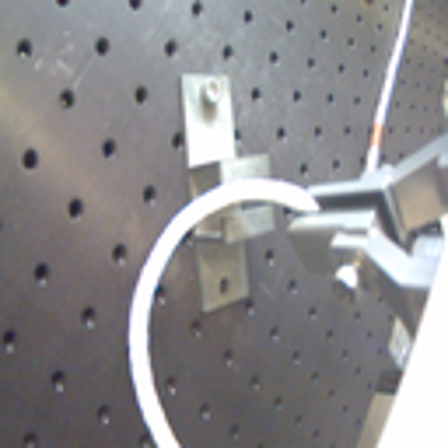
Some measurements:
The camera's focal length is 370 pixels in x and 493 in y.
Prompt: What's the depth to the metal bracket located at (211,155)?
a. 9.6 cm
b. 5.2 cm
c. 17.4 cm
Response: c

